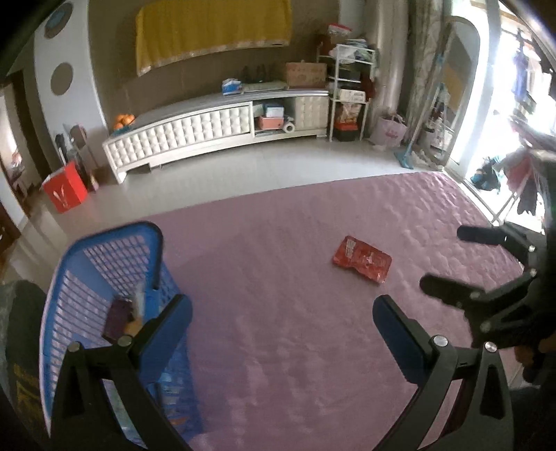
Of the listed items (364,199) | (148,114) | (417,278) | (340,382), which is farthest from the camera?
(148,114)

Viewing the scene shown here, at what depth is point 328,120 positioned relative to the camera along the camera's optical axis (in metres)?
1.479

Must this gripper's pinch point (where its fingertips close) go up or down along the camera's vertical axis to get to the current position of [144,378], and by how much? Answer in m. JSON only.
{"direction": "down", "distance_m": 0.019}

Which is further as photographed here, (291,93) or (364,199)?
(291,93)

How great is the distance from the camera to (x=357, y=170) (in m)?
1.296

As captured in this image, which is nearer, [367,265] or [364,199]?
[367,265]

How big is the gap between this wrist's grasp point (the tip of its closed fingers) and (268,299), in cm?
16.7

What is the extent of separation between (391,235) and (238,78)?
1615 millimetres

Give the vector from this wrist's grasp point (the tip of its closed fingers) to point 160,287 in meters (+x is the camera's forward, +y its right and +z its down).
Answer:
(0.037, -0.109, 0.015)

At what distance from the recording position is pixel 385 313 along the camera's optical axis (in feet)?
0.289

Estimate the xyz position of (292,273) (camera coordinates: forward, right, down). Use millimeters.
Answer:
(314, 17, 61)

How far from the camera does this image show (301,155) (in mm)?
1406

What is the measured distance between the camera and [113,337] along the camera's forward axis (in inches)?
7.75

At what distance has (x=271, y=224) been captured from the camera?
380 mm

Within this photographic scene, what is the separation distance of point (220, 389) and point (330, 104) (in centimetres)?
171.2

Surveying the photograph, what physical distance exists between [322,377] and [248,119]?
149.0cm

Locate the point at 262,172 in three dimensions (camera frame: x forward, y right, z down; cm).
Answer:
(126.8, -11.1, -36.5)

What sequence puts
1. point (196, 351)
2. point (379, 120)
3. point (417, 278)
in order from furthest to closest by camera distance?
point (379, 120), point (417, 278), point (196, 351)

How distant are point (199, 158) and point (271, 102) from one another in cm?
66.5

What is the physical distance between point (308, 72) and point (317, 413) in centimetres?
169.4

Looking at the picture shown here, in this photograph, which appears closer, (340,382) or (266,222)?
(340,382)

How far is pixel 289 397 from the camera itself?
0.197 m

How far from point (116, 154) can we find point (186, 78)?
2.524ft

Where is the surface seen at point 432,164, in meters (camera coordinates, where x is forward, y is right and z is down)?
(1.375, 1.247, -0.560)

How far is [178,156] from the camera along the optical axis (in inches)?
52.56

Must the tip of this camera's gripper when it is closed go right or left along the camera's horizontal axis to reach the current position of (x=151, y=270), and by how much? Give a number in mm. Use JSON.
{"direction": "left", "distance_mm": 121}

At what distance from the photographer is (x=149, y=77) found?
106.3cm
